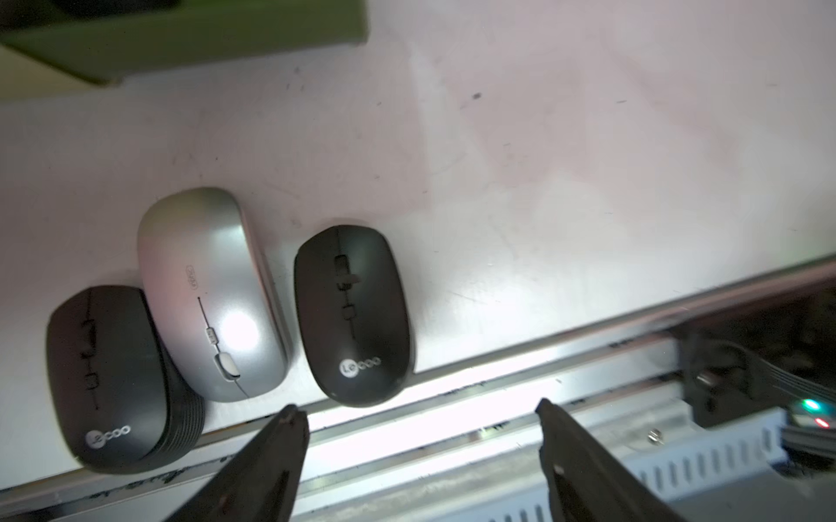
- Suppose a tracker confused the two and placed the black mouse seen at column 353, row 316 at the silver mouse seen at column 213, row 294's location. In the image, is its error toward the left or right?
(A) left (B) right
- A
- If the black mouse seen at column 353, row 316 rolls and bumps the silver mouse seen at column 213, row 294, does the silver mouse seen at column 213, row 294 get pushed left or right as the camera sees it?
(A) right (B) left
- B
